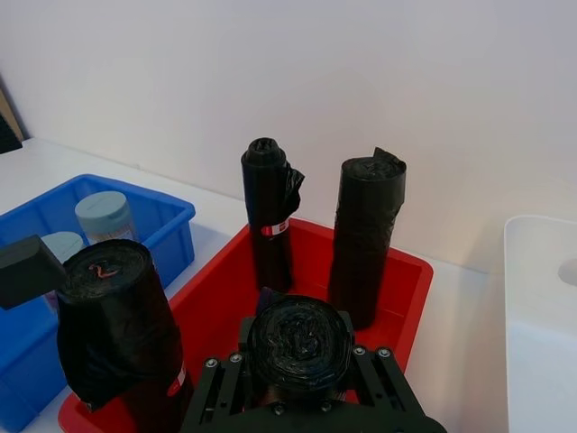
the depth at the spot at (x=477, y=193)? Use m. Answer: The depth is 0.360 metres.
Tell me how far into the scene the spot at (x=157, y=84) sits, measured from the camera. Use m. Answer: Depth: 0.479 metres.
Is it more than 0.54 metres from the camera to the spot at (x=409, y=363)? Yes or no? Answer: No
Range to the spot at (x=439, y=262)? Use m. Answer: 0.419 metres or so.
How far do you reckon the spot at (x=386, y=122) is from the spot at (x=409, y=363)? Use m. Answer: Just about 0.234 metres.
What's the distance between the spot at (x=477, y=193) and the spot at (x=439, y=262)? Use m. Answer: About 0.099 metres.
